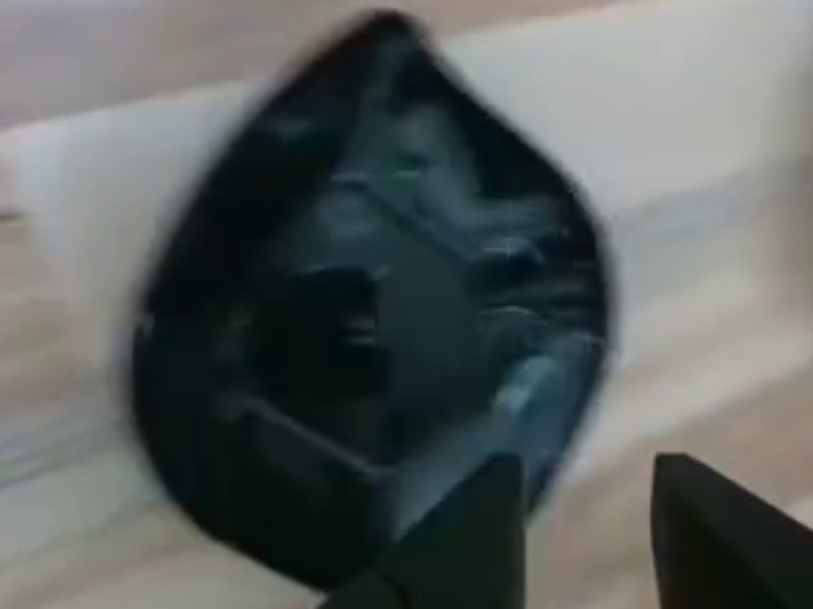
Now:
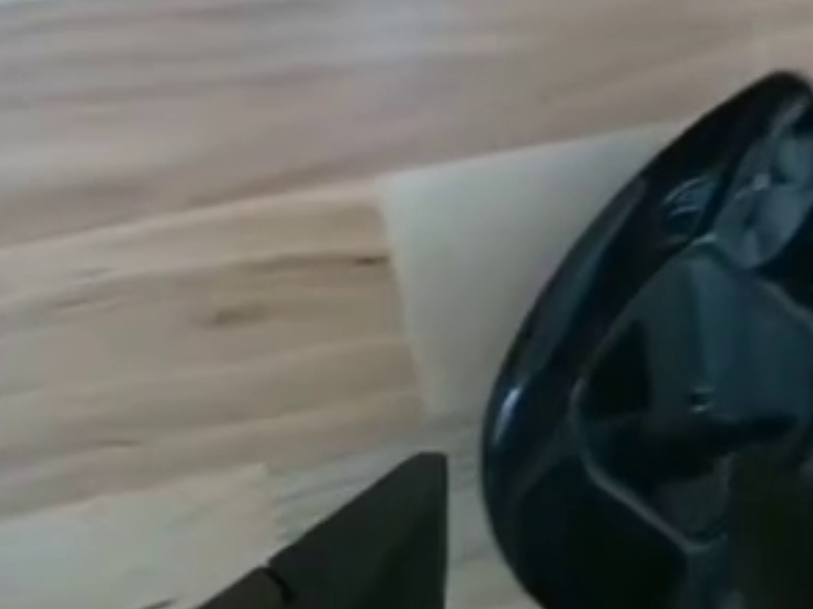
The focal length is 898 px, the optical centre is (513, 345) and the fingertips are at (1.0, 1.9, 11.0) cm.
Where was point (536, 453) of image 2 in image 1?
[201, 395]
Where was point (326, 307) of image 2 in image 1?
out of view
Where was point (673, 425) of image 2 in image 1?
[337, 356]
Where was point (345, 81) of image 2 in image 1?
out of view
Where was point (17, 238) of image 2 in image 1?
out of view
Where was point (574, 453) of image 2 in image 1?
[243, 391]
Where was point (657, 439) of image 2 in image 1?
[324, 371]
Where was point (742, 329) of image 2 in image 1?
[390, 258]
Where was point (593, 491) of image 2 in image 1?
[269, 427]
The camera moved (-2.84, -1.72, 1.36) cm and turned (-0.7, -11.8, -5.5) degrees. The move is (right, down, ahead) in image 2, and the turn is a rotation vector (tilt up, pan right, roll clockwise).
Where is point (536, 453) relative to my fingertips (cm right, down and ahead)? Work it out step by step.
In image 1: (201, 395)
Lens distortion: small
With the camera's turn undone = (201, 395) rotated by (0.7, 11.8, 5.5) degrees = (394, 362)
Shift in x = 394 - 536 = -142 px
Pixels from centre = 394 - 513 = -119 px
Depth = (focal length × move right - pixels from centre × move ahead) / shift = (898 × (-2.84) - (-119) × 1.36) / (-142) = (-2550.32 - (-161.84)) / (-142) = -2388.48 / (-142) = 16.8 cm
Right of the camera = (x - centre x) × depth / focal length = (536 - 513) × 16.8 / 898 = 0.4 cm
Down from the camera = (y - centre y) × depth / focal length = (453 - 345) × 16.8 / 898 = 2.0 cm
From the fingertips = (right, down, depth) - fingertips = (0.4, 2.0, 16.8) - (1.0, 1.9, 11.0) = (-0.6, 0.1, 5.8) cm
Would the fingertips close on that exact spot? no
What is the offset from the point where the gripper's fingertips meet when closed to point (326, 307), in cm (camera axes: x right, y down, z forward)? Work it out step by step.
In image 1: out of view, so can't triangulate
Estimated depth ≈ 16.0 cm
Right of the camera = (x - centre x) × depth / focal length = (326 - 513) × 16.0 / 898 = -3.3 cm
Down from the camera = (y - centre y) × depth / focal length = (307 - 345) × 16.0 / 898 = -0.7 cm
From the fingertips = (right, down, depth) - fingertips = (-3.3, -0.7, 16.0) - (1.0, 1.9, 11.0) = (-4.3, -2.6, 5.0) cm
Would the fingertips close on that exact spot? no
